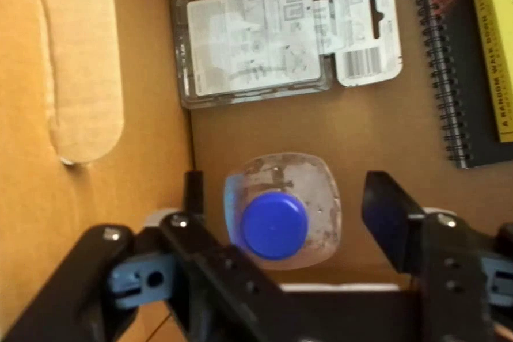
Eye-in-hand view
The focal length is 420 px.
Input: Taking x as the pixel column, increasing rightward, which object would argmax over x return: the blue cap near 273,225 or the spiral notebook near 445,1?
A. the blue cap
B. the spiral notebook
Output: B
Input: Would a camera move just long enough to touch the blue cap near 273,225 be too short to touch the spiral notebook near 445,1?
A. no
B. yes
Output: B
Input: If this photo were flipped upside down, would the spiral notebook near 445,1 appear above the blue cap near 273,225?
A. yes
B. no
Output: B
Input: Does the spiral notebook near 445,1 sit sideways between the blue cap near 273,225 and the image's left edge?
A. no
B. yes
Output: A
Input: When rendering a z-buffer whose values increase with distance from the camera, which has the smaller value, the spiral notebook near 445,1 or the blue cap near 273,225?
A. the spiral notebook
B. the blue cap
Output: B
